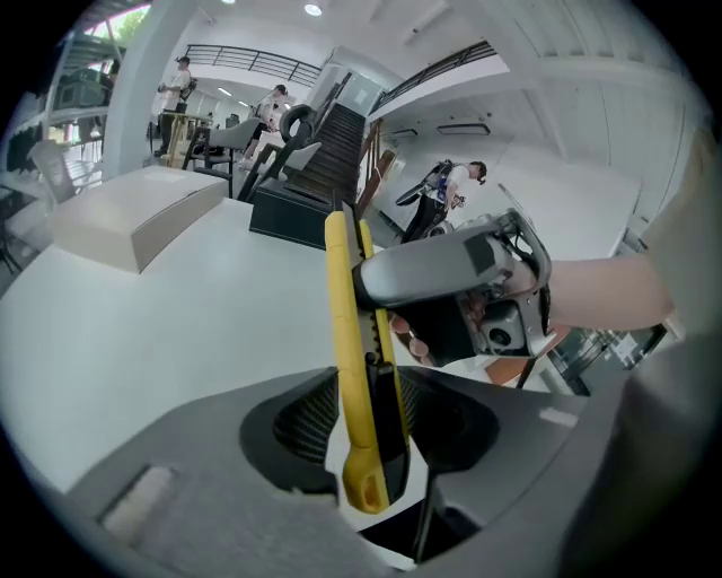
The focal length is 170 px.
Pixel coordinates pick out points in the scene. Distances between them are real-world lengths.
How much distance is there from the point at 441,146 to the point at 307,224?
14.327 ft

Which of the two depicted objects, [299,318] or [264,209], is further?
[264,209]

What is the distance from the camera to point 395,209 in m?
4.207

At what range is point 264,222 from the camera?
0.305 metres

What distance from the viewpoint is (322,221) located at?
0.341 metres

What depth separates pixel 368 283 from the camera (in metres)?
0.073

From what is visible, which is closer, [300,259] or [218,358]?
[218,358]

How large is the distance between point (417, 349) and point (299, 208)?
32.1cm

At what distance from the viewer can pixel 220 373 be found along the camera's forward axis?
0.403 ft

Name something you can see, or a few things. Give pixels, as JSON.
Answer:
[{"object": "knife", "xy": [359, 374]}]

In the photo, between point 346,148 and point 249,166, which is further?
point 346,148

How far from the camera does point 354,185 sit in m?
3.216

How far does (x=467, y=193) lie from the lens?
242.0cm

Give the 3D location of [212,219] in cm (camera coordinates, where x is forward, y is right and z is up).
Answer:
(27.2, -31.2, 13.4)

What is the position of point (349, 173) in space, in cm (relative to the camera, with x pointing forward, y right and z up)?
(325.4, -30.8, 236.4)

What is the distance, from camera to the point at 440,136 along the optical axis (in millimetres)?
3025

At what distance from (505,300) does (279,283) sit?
278 millimetres

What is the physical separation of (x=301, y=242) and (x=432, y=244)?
1.115 feet
